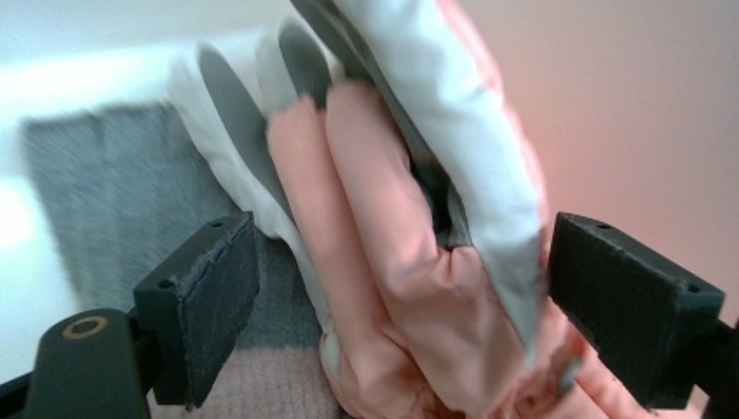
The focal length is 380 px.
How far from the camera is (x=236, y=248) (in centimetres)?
8.4

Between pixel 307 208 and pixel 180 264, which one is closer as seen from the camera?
pixel 180 264

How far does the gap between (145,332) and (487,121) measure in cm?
7.6

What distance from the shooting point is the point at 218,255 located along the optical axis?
0.250 feet

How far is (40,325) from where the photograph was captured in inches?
5.43

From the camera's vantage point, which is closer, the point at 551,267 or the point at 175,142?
the point at 551,267

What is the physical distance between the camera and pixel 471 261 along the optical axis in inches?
3.41

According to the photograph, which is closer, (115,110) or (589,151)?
(115,110)

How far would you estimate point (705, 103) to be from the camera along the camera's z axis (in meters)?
0.317

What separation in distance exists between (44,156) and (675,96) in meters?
0.417

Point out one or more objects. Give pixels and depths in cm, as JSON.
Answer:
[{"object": "grey cloth", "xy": [112, 201], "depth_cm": 15.4}]

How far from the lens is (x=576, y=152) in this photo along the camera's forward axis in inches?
10.19

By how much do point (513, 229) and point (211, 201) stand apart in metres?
0.127

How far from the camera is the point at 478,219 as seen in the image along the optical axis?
3.40 inches

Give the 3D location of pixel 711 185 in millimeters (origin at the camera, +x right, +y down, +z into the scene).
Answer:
(273, -19, 300)

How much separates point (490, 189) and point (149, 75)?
6.33 inches

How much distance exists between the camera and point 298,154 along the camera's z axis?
0.329ft

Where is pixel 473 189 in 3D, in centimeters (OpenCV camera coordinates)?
(2.3, -0.5, 8.4)
